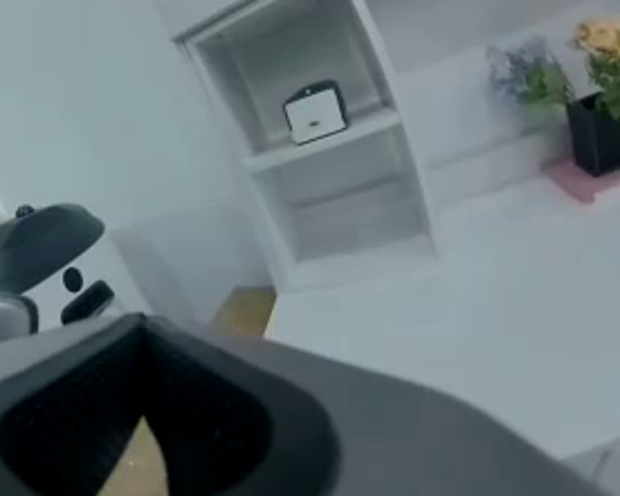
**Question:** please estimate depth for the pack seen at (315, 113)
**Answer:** 53.6 cm.

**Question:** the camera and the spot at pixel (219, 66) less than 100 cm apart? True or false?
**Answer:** True.

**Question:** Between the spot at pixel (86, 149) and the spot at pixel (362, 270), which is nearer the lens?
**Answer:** The spot at pixel (362, 270).

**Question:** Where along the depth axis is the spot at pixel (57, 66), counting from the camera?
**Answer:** 71.9 cm.

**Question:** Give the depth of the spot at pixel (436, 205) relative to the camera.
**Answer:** 80.3 cm.

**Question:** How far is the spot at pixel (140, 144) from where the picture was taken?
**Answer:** 82.4 cm.

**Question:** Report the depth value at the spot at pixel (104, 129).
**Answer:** 80.9 cm.

